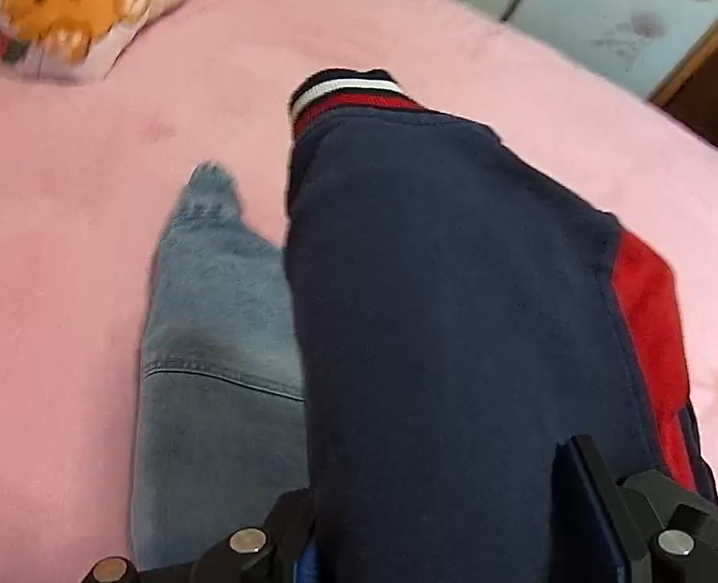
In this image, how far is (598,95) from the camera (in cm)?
103.1

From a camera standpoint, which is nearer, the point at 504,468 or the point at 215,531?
the point at 504,468

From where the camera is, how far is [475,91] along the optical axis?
0.790m

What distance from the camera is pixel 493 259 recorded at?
12.9cm

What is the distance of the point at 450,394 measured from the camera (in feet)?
0.319

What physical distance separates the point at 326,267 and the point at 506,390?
2.07 inches

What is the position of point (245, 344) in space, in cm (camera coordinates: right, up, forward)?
(-8.5, -3.8, 35.4)

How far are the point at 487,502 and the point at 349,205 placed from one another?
8.0 cm

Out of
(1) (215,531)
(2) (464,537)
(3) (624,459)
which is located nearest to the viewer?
(2) (464,537)

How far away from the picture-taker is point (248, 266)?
394 millimetres

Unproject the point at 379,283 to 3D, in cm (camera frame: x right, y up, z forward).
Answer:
(0.5, 0.2, 11.2)

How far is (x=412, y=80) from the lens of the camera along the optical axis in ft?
2.419

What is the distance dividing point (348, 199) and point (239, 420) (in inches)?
9.45

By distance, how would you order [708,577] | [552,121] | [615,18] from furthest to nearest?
[615,18], [552,121], [708,577]

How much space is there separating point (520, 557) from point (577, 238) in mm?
107

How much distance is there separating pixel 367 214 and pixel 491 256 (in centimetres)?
3.6

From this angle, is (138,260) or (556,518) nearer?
(556,518)

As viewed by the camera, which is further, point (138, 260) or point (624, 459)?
point (138, 260)

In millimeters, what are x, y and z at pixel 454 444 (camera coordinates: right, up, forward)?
(18, -30, 91)

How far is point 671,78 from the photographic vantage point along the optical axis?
152.0 centimetres

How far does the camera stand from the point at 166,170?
48.4 cm

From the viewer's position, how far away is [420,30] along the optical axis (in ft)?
2.841

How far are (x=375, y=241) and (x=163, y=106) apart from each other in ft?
1.757
